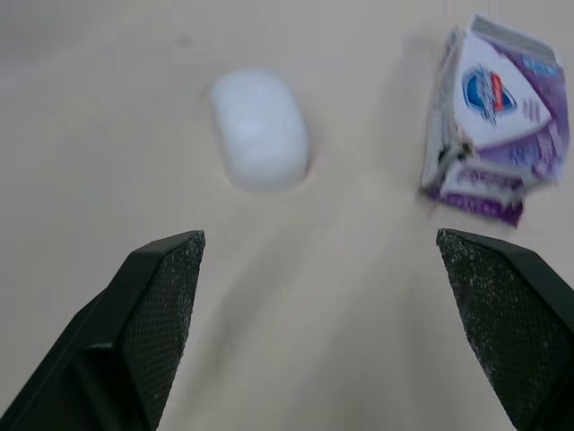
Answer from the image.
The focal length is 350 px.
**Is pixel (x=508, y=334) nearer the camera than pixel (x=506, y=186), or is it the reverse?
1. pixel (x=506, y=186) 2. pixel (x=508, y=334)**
2.

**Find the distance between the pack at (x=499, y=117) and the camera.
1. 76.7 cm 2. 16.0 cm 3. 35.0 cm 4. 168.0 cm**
2.

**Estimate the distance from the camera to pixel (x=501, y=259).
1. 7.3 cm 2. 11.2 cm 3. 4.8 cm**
1.

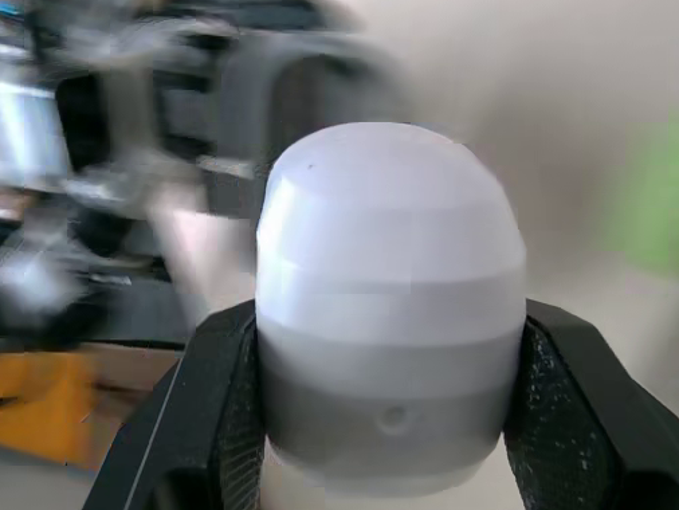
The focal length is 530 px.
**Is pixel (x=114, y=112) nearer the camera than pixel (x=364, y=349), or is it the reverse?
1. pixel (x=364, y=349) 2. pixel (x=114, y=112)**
1.

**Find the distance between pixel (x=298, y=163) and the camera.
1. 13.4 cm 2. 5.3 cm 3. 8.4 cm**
3.

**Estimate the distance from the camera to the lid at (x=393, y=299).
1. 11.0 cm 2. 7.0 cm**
2.

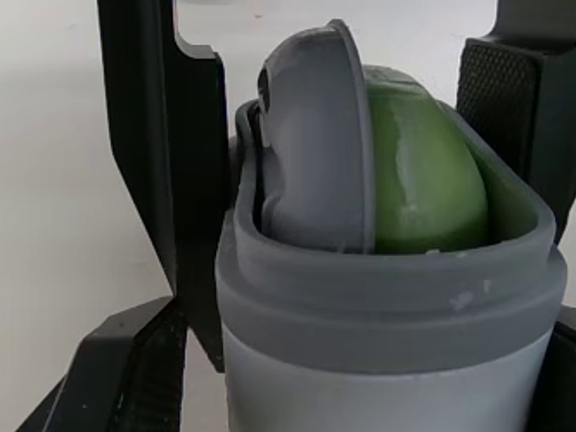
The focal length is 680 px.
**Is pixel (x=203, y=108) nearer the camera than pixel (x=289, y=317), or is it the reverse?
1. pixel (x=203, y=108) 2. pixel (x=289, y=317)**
2.

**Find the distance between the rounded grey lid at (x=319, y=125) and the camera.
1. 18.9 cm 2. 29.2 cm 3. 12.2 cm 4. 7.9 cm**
4.

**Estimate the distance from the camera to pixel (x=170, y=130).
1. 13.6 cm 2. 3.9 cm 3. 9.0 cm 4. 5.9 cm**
3.

